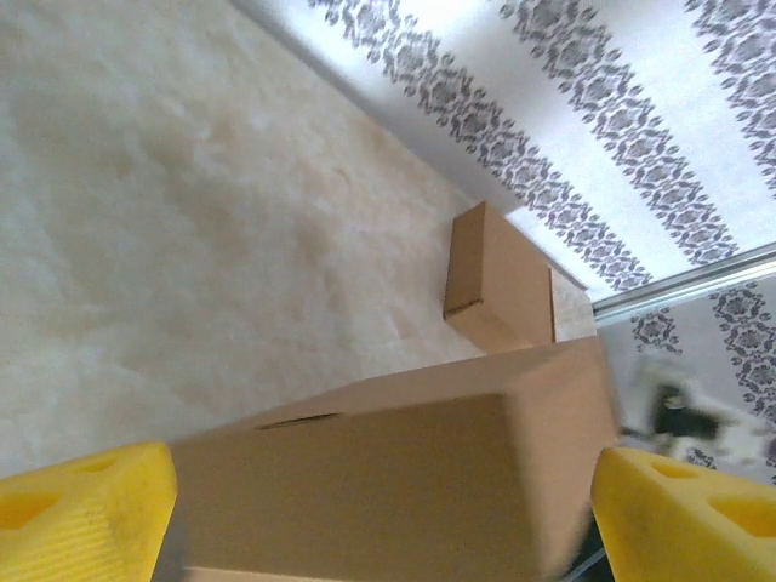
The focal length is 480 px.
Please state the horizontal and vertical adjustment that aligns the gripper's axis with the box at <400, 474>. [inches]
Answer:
0.2 inches to the right and 1.6 inches down.
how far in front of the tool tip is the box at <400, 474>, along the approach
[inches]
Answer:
1.5 inches.
